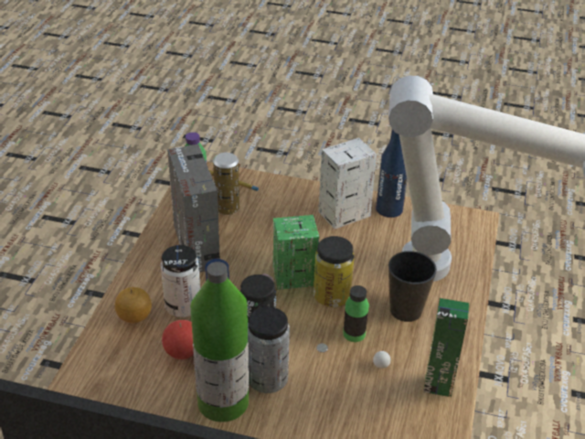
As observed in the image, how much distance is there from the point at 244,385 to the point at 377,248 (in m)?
0.50

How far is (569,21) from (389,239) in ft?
9.01

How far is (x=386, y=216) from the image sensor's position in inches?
74.97

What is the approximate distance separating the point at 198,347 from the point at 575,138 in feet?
2.43

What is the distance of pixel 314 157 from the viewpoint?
3.29 metres

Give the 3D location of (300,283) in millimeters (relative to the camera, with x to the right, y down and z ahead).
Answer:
(15, 126, 1727)

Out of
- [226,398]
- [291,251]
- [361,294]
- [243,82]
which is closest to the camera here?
[226,398]

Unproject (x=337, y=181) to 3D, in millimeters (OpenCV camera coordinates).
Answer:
(92, -77, 1789)

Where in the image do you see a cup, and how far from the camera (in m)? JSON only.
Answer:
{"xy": [407, 294], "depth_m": 1.610}

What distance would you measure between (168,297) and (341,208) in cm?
42.5

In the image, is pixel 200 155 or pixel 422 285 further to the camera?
pixel 200 155

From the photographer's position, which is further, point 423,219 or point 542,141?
point 423,219

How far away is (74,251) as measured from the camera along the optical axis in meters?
2.86

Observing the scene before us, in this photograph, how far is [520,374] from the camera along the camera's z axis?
8.225ft

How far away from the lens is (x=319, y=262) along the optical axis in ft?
5.36

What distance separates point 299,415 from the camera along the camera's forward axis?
1497 millimetres

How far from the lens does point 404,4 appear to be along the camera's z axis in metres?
4.27

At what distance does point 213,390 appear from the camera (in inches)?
56.41
